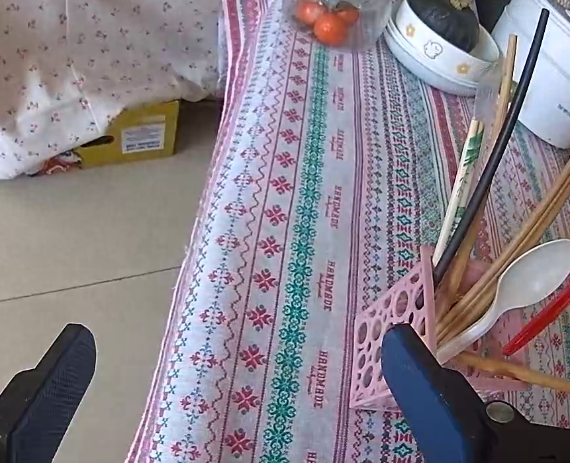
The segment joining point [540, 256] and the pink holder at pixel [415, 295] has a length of 7.5 cm.
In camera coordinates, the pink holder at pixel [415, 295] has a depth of 21.9 cm.
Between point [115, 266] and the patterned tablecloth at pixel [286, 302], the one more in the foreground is the patterned tablecloth at pixel [286, 302].
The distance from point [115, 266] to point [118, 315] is 7.9 cm.
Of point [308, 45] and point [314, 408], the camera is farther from point [308, 45].
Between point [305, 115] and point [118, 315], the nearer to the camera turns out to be point [305, 115].
